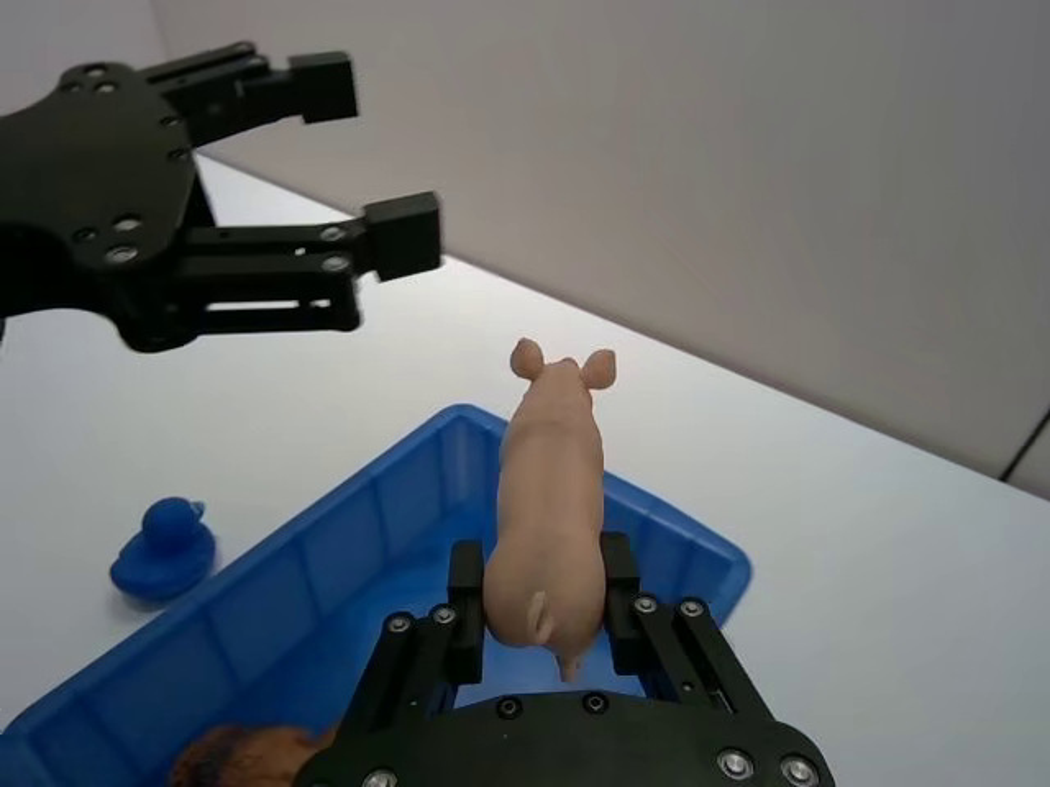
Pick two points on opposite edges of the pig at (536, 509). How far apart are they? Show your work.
Physical size ~ 2.7 cm
Endpoints: (498, 505), (602, 516)
Size in the image = sqrt((602 - 498)**2 + (516 - 505)**2) = 105 px
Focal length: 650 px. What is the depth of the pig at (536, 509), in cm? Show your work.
Depth = focal length * physical size / size in the image = 650 * 2.7 / 105 = 16.7 cm
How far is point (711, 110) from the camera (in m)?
0.441
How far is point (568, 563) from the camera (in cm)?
15.4
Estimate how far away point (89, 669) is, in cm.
23.1
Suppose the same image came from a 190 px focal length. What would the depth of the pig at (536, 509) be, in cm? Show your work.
Depth = focal length * physical size / size in the image = 190 * 2.7 / 105 = 4.9 cm
